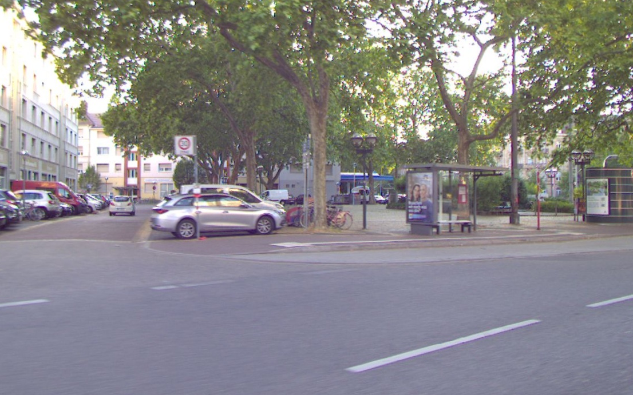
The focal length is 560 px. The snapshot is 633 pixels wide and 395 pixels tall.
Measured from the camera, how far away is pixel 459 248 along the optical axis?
14.5 metres

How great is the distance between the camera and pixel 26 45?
49.7 m

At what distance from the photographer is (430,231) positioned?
61.2ft

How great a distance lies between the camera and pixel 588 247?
51.8 feet

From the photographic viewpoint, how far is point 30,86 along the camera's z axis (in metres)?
51.0

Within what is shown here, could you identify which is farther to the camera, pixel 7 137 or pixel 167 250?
pixel 7 137

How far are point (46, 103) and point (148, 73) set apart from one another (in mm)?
28097

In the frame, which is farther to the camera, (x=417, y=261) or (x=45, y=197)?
(x=45, y=197)

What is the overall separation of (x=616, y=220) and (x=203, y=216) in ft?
65.8

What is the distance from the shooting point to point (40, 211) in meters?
31.3

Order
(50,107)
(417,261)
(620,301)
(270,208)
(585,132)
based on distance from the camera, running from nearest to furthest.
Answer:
(620,301), (417,261), (270,208), (585,132), (50,107)

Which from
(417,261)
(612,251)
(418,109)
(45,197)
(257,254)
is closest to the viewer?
(417,261)

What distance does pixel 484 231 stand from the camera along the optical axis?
19619 mm

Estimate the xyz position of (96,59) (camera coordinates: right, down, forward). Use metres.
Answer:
(-11.91, -7.20, 29.34)

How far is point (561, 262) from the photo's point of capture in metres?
11.7

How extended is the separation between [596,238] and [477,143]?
58485 mm

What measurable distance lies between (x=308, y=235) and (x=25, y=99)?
44.0 m

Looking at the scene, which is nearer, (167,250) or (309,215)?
(167,250)

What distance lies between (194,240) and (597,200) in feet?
73.6

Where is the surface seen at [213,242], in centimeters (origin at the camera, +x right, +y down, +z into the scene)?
(-264, 108, 1416)

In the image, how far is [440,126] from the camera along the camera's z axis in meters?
72.0

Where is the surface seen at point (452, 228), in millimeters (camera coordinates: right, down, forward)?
(4838, 1056, 20862)

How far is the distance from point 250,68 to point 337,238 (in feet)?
36.4
